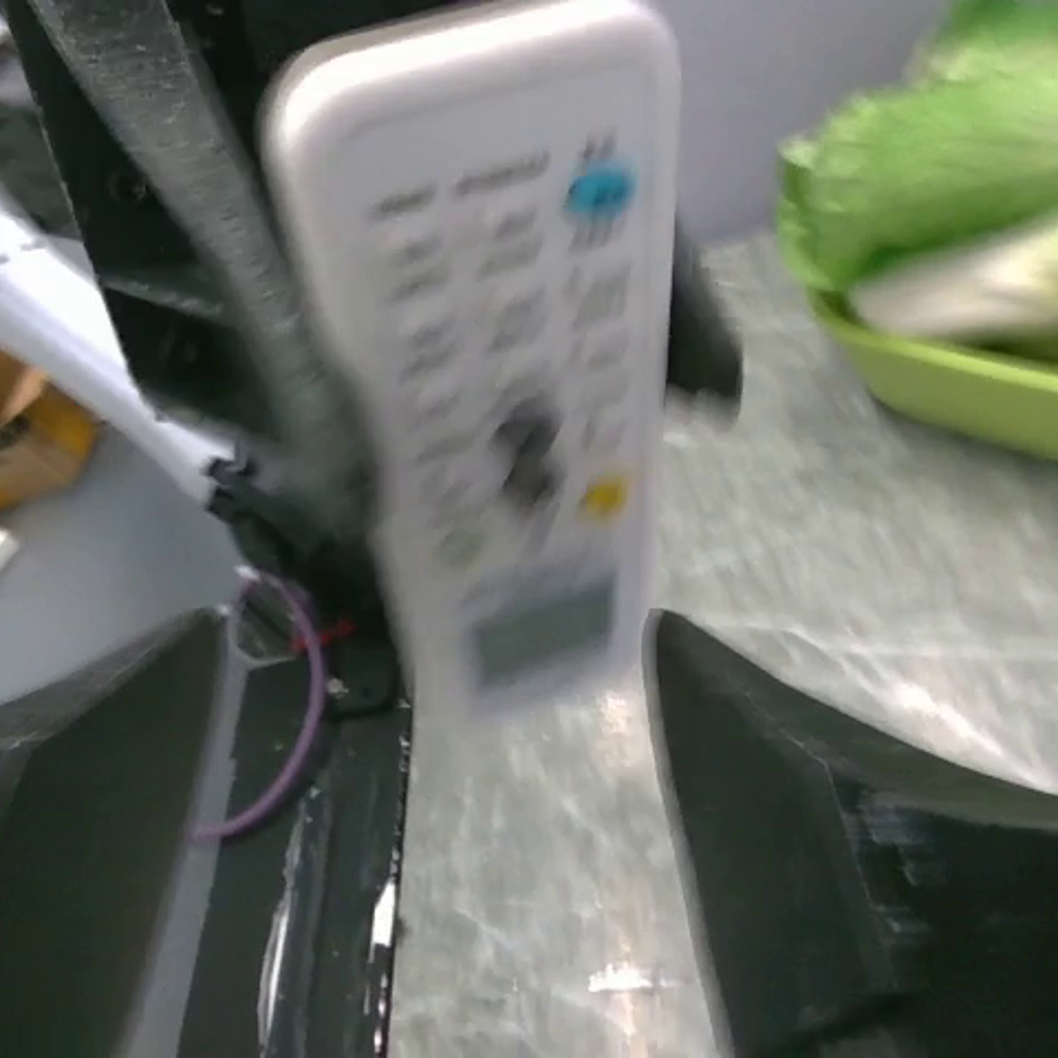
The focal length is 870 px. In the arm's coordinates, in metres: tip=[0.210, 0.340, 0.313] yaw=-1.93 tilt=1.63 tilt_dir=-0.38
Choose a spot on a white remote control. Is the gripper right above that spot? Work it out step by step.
White remote control: at (472, 164)
Spot straight below the gripper: (430, 631)
Error right in the picture ≈ 0.037 m
Error up in the picture ≈ 0.006 m
Picture right, in the arm's axes = (cos(yaw), sin(yaw)) = (cos(-1.93), sin(-1.93)) = (-0.352, -0.936)
Picture up, in the arm's axes = (-sin(yaw), cos(yaw)) = (0.936, -0.352)
Move = error right × picture right + error up × picture up = 0.037 × (-0.352, -0.936) + 0.006 × (0.936, -0.352) = (-0.007, -0.037) m
Target = tip + move = (0.210, 0.340) + (-0.007, -0.037) = (0.203, 0.303) m
Length of the move = √((-0.007)² + (-0.037)²) = 0.038 m
Lined up (within 0.02 m)? 0.038 ≥ 0.02, so no
